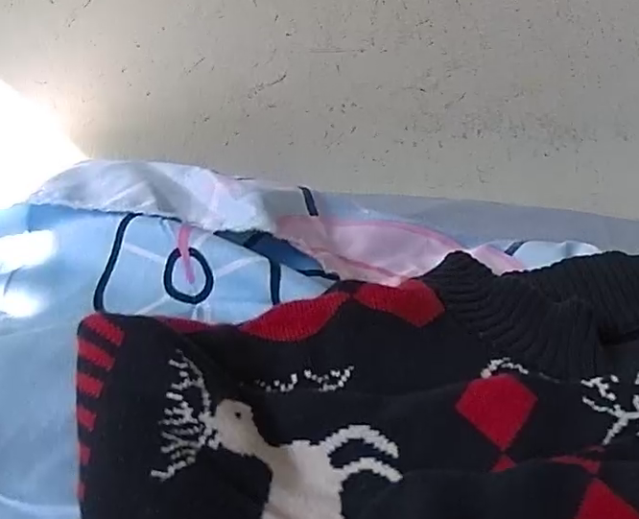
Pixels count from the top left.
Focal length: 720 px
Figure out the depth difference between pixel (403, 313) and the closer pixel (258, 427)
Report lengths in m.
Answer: 0.039 m
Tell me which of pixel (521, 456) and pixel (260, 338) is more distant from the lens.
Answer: pixel (260, 338)
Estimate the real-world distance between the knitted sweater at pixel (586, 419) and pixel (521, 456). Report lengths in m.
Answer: 0.025 m
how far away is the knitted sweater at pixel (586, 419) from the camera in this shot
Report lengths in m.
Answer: 0.188 m
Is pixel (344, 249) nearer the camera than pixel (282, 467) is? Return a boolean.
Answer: false
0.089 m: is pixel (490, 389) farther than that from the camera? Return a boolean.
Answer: true
